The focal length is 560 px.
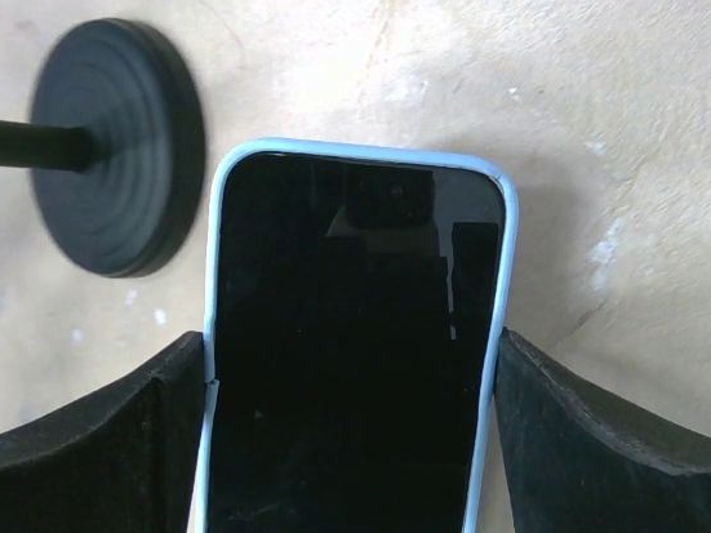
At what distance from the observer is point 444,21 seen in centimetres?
16.8

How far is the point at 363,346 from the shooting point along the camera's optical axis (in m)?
0.139

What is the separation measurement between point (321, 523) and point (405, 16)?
0.149 m

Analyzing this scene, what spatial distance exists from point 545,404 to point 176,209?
0.563 ft

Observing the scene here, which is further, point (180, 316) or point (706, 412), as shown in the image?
point (180, 316)

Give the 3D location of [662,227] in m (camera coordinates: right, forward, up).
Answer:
(0.078, 0.141, 0.010)

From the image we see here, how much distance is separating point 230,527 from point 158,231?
129mm

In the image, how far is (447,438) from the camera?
0.140 m

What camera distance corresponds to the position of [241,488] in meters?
0.143

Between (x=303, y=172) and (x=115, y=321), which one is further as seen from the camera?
(x=115, y=321)

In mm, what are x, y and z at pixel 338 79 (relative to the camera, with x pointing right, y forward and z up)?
(-6, 190, 63)

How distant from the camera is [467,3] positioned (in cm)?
16.4

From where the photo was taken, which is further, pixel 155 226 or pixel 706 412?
pixel 155 226

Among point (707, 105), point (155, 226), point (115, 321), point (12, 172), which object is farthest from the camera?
point (12, 172)

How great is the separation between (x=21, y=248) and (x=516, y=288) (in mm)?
282

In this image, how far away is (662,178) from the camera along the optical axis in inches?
5.50

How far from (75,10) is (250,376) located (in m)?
0.222

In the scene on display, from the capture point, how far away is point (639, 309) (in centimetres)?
14.5

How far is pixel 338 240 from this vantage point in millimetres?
137

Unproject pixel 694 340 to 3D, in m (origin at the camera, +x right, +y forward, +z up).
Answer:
(0.085, 0.138, -0.018)

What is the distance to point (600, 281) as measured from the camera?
0.150m

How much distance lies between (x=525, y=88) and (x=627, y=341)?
0.074 meters

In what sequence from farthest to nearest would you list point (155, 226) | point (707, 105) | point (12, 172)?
point (12, 172) > point (155, 226) > point (707, 105)
